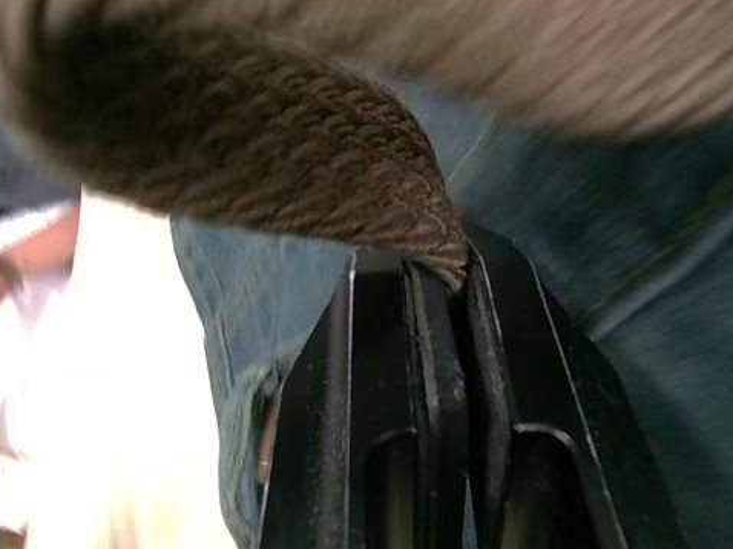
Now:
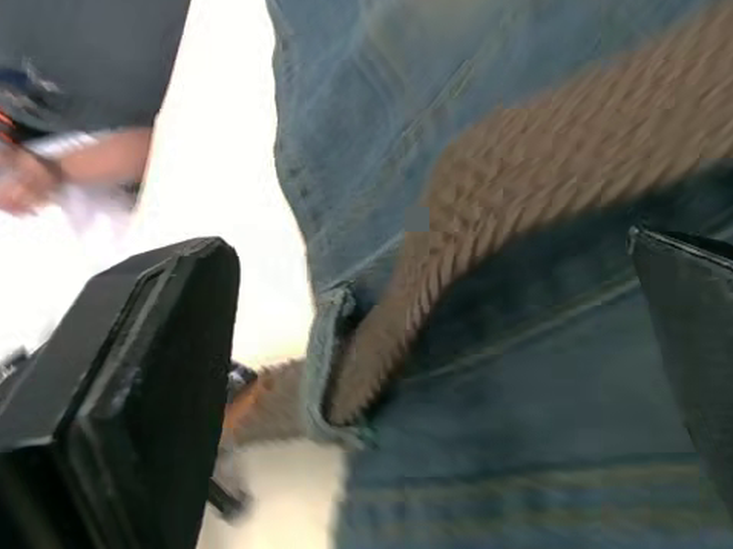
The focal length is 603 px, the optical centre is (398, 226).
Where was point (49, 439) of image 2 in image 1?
on the gripper
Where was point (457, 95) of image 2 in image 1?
hidden
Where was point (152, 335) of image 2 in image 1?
on the gripper
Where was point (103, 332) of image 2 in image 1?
on the gripper
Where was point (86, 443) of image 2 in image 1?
on the gripper
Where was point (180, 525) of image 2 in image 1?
on the gripper
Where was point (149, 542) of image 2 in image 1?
on the gripper
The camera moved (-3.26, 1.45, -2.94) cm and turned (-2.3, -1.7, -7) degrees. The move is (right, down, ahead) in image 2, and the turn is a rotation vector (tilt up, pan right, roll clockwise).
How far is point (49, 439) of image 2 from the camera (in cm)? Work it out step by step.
Match in image 1: it moves with the camera, so can't triangulate
Depth: about 5.3 cm
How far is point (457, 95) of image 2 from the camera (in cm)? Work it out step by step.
Match in image 1: hidden, so can't triangulate
Depth: about 21.5 cm
